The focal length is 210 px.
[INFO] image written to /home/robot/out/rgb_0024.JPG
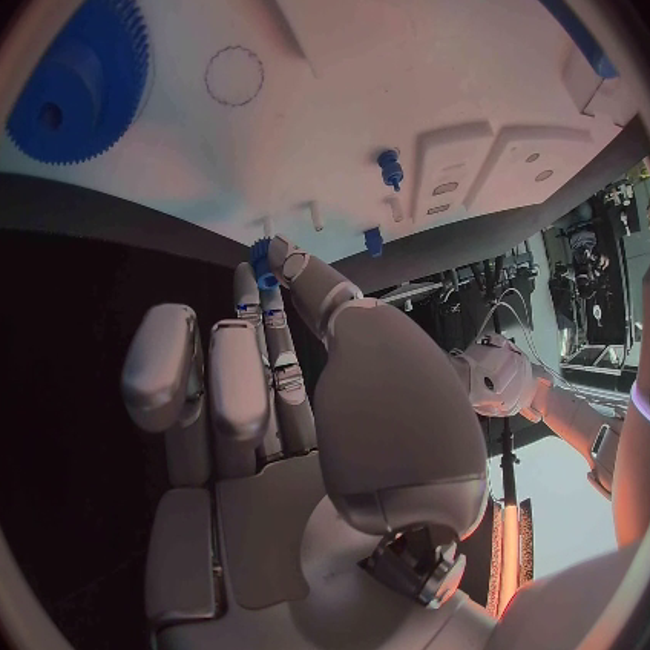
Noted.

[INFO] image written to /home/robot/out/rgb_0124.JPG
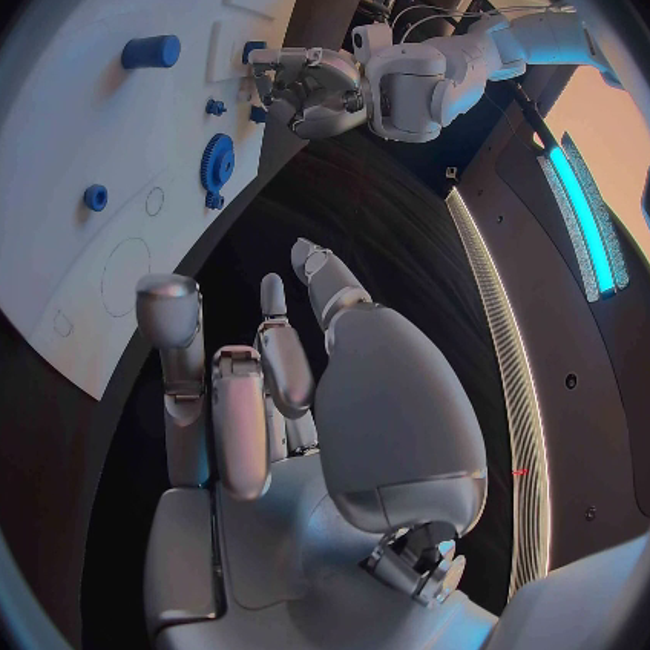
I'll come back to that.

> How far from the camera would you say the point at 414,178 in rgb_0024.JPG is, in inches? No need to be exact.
6 in.
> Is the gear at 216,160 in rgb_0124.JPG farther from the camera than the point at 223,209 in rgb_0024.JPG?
Yep.
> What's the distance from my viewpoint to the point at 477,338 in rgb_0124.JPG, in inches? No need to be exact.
47 in.
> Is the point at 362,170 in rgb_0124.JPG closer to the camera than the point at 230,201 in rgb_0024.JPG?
Nope.
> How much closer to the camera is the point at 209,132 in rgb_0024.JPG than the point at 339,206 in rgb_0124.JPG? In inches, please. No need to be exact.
42 in.
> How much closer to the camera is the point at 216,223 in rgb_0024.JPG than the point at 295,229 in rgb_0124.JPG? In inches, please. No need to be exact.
29 in.
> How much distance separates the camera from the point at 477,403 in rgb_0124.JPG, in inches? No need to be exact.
36 in.
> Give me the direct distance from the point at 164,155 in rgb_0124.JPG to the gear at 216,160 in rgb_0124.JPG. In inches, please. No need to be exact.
3 in.
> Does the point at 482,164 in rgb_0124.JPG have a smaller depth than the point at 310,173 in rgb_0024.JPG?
Nope.
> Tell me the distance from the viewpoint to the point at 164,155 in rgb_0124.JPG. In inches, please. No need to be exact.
5 in.
